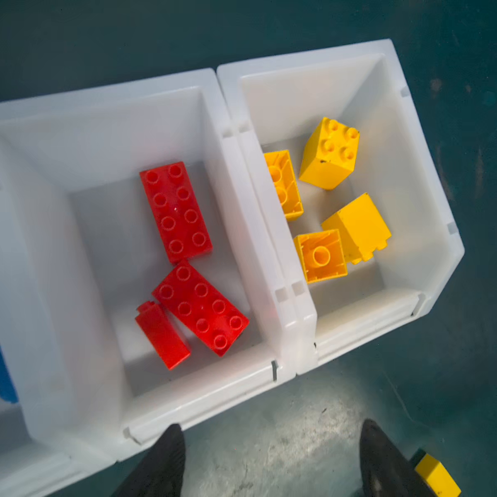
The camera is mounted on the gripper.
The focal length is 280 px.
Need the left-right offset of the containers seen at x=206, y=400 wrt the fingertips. 1.5 inches left.
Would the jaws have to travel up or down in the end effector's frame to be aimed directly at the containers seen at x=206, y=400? Down.
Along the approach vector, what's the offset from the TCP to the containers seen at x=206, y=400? 2.2 inches.
